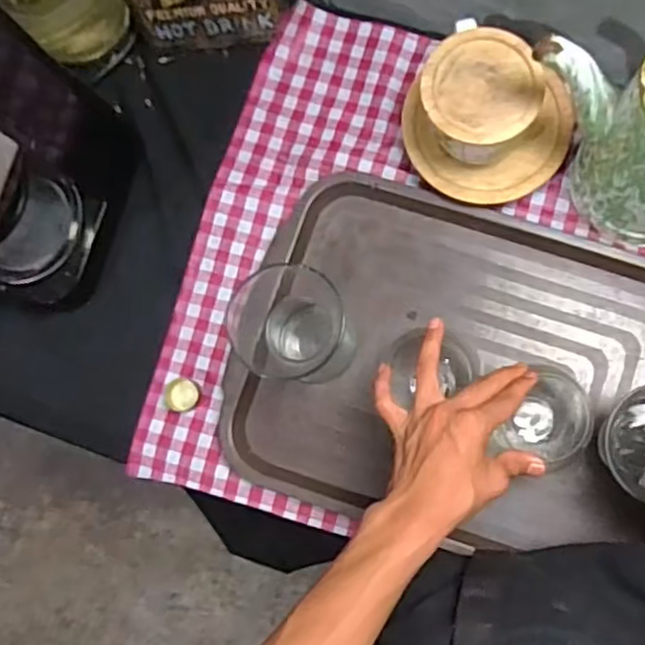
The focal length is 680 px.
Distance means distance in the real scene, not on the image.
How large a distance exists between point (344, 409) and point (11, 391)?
1.098ft

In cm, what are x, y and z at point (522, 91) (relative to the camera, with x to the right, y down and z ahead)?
(16.4, -18.7, 53.5)

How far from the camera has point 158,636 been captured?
51.02 inches

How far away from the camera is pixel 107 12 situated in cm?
68.8

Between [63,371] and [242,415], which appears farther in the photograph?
[63,371]

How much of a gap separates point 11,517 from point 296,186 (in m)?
1.009

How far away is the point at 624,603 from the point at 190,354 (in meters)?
0.432

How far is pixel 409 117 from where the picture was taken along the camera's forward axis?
62.4 cm

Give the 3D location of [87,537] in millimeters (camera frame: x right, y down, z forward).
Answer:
(-425, 401, 1338)

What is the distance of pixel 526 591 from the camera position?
417 millimetres

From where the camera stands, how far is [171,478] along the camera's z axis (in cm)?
66.0

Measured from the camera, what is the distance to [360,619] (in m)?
0.407

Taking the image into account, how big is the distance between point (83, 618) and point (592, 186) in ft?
3.936

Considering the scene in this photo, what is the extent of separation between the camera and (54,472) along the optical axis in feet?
4.437

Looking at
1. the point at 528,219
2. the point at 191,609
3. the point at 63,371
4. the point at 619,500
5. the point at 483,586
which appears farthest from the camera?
the point at 191,609

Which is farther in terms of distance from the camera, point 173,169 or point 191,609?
point 191,609

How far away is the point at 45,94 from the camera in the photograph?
0.711m

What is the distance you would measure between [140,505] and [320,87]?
3.085 feet

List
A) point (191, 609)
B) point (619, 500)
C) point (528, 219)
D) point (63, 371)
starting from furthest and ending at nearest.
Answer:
point (191, 609)
point (63, 371)
point (528, 219)
point (619, 500)

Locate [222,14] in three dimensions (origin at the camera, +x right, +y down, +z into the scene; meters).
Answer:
(-0.089, -0.289, 0.666)

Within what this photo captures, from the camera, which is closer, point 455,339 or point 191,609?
point 455,339

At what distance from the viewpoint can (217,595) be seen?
129.7 cm

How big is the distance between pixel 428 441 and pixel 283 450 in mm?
198
